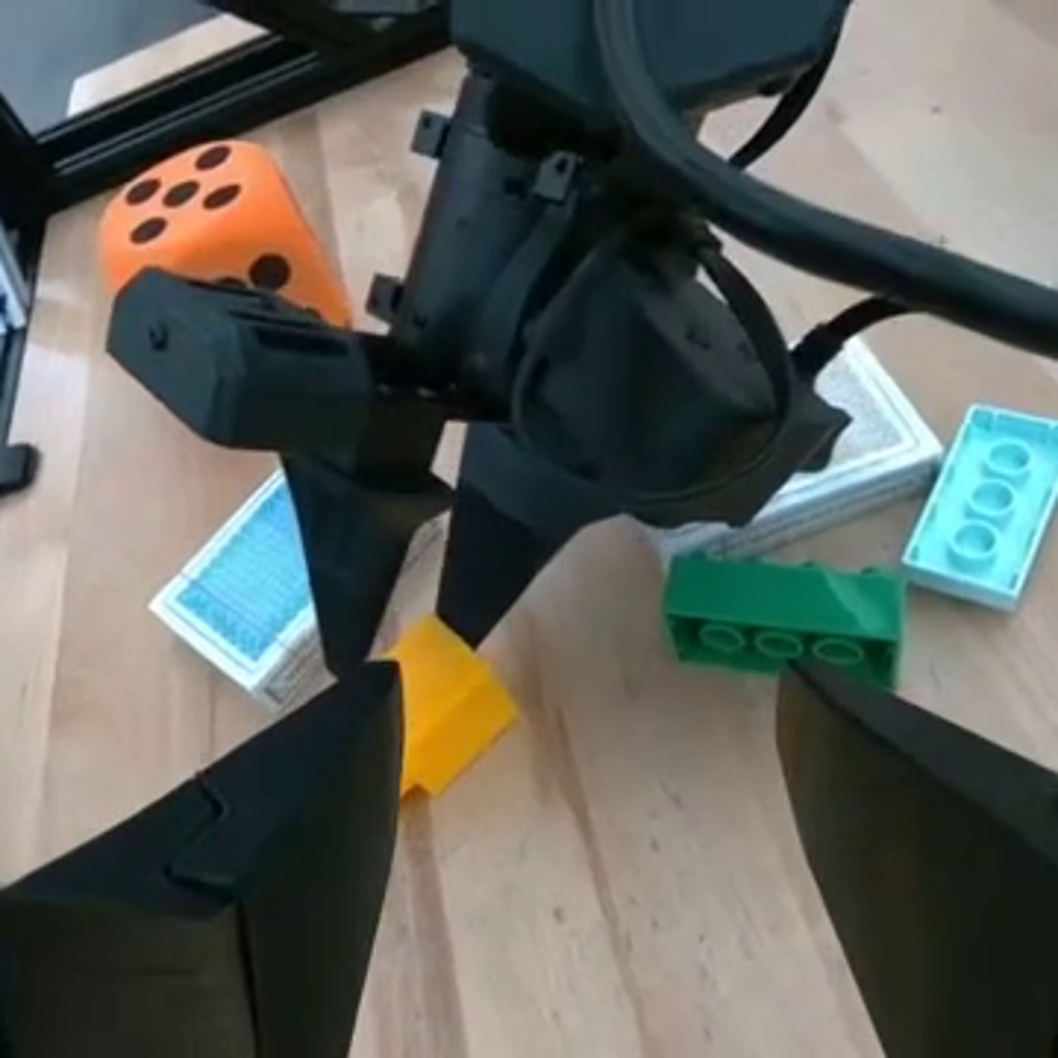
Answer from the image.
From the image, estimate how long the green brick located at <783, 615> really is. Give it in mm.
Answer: 62
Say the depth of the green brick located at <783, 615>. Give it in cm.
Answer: 25.7
